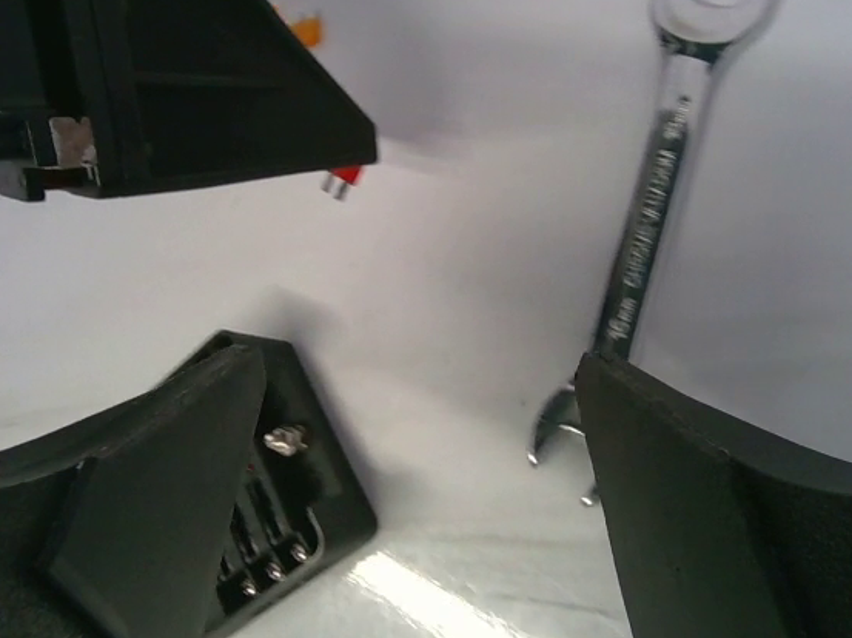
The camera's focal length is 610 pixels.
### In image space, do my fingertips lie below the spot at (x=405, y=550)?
no

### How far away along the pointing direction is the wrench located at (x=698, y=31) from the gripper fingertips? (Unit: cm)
~9.9 cm

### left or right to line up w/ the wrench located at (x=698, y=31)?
right

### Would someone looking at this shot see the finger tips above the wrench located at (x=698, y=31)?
no

